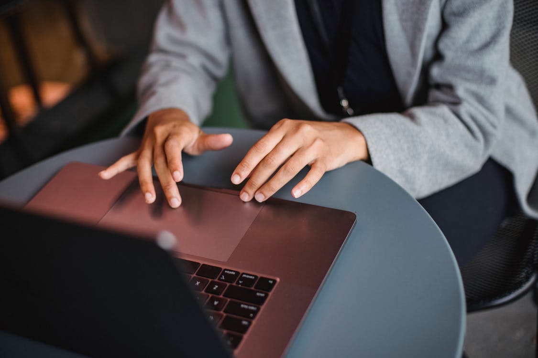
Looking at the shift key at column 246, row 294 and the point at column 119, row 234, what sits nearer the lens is the point at column 119, row 234.
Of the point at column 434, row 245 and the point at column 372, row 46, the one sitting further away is the point at column 372, row 46.
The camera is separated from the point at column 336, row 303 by 65.5 cm.
